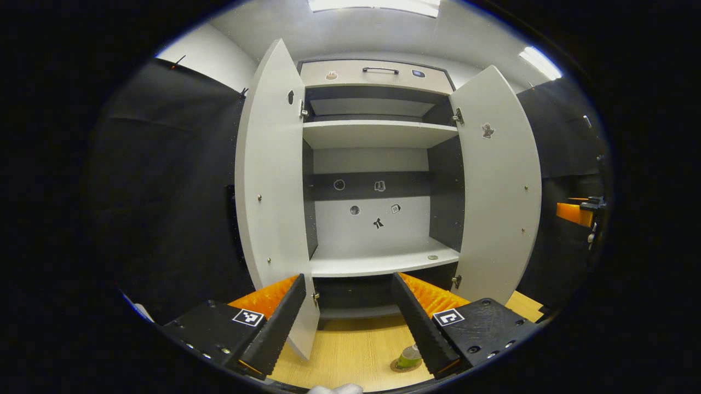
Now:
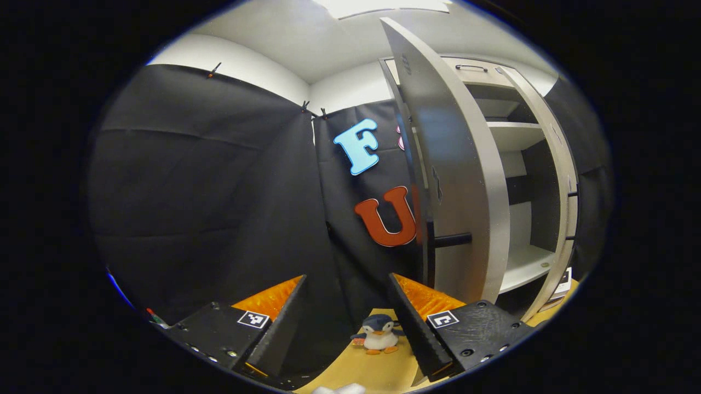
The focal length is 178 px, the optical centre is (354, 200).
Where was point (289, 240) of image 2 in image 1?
[208, 214]
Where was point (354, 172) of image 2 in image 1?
hidden
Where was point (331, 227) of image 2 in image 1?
hidden
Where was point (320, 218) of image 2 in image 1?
hidden
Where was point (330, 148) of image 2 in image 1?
hidden
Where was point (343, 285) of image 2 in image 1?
hidden
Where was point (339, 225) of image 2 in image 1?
hidden
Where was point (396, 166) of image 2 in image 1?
hidden
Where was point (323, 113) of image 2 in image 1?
hidden
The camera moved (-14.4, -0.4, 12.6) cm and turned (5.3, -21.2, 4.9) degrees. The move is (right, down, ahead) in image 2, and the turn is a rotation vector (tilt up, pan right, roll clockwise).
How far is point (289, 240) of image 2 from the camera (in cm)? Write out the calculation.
Same point in image 1: (208, 214)
Lens distortion: too large to triangulate
Estimated depth ≈ 76.8 cm
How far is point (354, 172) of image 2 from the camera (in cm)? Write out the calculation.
Same point in image 1: hidden, so can't triangulate
Estimated depth ≈ 99.7 cm
